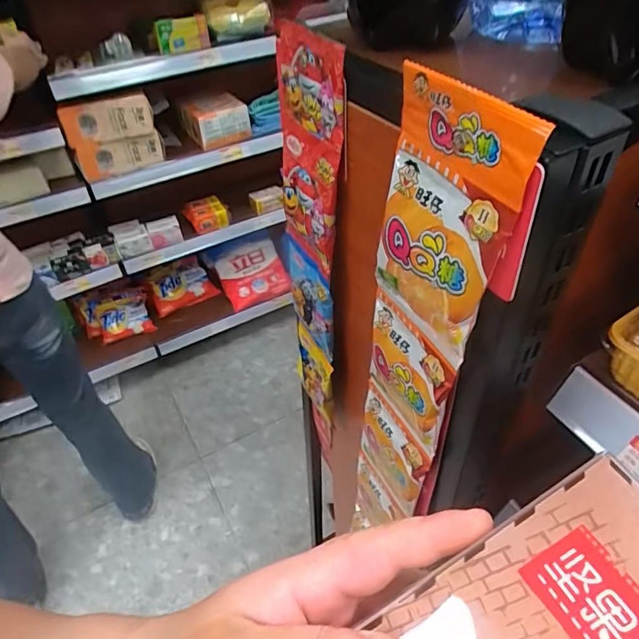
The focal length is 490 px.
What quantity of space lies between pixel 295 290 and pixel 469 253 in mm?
277

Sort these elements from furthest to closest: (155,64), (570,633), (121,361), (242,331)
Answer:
1. (242,331)
2. (121,361)
3. (155,64)
4. (570,633)

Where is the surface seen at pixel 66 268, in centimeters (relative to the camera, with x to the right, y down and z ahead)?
(-80.5, -16.1, 157.0)

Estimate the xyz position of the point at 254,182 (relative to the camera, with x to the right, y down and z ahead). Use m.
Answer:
(-0.264, -0.560, 2.018)

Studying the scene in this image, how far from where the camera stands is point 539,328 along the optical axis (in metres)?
0.30

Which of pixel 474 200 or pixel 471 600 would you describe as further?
pixel 474 200

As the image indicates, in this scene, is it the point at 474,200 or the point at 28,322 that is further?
the point at 28,322

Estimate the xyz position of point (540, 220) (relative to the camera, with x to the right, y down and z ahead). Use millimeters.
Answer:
(102, -46, 229)

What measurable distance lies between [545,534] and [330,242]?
0.27 m

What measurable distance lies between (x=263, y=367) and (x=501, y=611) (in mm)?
1815

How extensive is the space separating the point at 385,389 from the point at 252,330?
1716mm

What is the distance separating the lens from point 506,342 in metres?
0.29

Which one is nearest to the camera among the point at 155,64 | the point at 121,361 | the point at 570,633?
the point at 570,633

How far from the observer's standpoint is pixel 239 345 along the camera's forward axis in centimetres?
209.6

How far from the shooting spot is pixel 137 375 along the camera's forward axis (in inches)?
79.06

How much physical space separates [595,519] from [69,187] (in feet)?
5.09

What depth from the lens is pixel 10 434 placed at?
1.77 metres

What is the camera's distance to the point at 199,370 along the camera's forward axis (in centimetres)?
202.8

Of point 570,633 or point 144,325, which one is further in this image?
point 144,325

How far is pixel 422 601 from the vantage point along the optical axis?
0.19 m

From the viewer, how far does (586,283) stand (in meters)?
0.36

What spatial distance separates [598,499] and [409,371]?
171 mm

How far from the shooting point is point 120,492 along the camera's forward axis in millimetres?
1454
